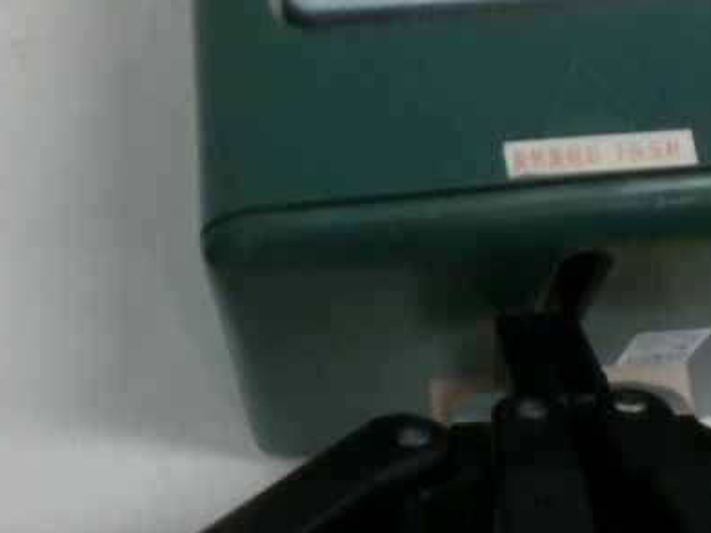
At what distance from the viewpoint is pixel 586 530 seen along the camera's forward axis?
0.115m

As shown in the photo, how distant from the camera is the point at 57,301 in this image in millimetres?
329

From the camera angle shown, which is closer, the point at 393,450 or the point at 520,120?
the point at 393,450

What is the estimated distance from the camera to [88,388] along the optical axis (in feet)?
1.046

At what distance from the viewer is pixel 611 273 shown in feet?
0.614

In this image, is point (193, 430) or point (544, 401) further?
point (193, 430)

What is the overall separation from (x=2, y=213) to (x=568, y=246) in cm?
21.8

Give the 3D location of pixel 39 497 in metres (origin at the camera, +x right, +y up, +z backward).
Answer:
(-0.087, -0.064, -0.307)

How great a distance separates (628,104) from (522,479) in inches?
2.92

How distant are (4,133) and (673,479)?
279mm

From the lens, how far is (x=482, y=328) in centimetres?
20.8

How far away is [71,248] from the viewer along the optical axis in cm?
33.6

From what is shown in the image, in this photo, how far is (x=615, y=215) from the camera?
0.172 metres

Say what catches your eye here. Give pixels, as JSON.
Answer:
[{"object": "beige knob", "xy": [460, 397]}]

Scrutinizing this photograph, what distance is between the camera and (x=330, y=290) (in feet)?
0.595

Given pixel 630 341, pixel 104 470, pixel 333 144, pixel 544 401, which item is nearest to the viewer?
pixel 544 401

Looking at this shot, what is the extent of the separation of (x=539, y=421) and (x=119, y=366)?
0.201 meters

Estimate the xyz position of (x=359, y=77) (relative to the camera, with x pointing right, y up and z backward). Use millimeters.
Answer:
(1, 31, -177)
